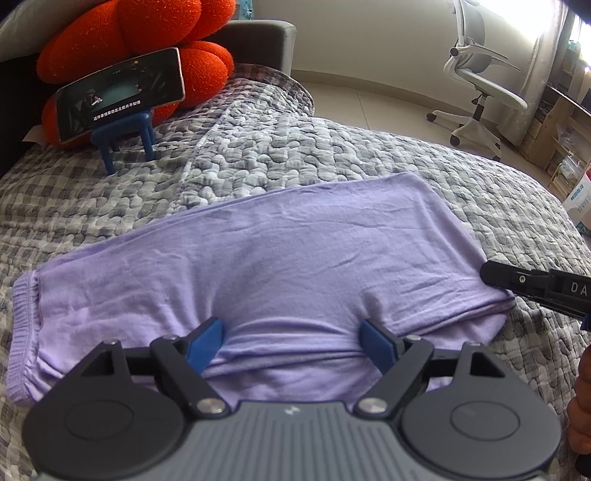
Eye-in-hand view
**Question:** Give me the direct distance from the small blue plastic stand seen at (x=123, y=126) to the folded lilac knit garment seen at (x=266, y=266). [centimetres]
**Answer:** 23.1

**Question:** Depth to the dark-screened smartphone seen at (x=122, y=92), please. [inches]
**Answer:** 8.9

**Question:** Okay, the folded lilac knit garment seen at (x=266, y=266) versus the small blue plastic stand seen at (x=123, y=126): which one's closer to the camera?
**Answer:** folded lilac knit garment

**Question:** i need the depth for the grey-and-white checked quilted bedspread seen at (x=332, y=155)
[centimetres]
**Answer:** 26.5

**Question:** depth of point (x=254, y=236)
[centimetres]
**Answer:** 18.0

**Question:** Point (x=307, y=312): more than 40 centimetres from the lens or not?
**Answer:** No.

